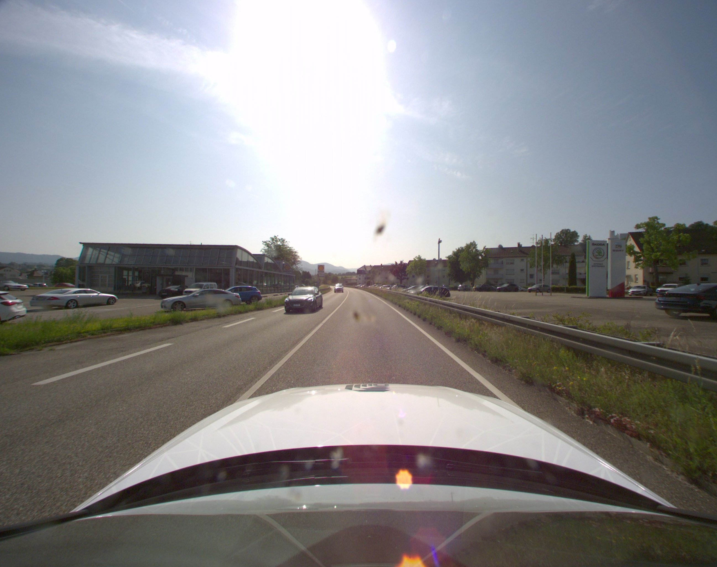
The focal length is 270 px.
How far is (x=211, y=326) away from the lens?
11255 millimetres

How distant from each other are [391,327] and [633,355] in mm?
6798

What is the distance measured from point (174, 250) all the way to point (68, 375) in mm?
37362

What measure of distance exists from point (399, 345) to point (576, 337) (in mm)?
3636

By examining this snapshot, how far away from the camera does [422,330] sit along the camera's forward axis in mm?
8813

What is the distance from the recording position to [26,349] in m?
7.36

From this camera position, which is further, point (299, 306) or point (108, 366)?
point (299, 306)

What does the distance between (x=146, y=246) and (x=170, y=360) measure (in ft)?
130

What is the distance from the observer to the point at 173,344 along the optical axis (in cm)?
771

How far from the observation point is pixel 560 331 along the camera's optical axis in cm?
432

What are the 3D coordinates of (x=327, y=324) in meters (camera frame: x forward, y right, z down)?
(10.84, -1.25, 1.62)

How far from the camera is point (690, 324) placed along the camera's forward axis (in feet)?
32.6

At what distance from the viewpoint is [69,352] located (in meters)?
7.04

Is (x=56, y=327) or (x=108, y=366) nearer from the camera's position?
(x=108, y=366)

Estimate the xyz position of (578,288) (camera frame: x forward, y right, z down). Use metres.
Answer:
(53.80, 44.95, 0.93)

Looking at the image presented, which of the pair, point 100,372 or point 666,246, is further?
point 666,246

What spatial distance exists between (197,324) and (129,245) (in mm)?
34805

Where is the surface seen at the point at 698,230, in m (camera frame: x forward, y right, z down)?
(47.74, 62.04, -9.60)

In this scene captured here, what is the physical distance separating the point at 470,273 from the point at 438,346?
78.8 metres

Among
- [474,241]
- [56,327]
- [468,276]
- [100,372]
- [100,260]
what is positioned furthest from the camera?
[468,276]

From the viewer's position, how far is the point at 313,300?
55.4ft

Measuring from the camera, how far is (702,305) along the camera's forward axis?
10.6 metres

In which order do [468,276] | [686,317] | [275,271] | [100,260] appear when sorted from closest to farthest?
[686,317] → [100,260] → [275,271] → [468,276]
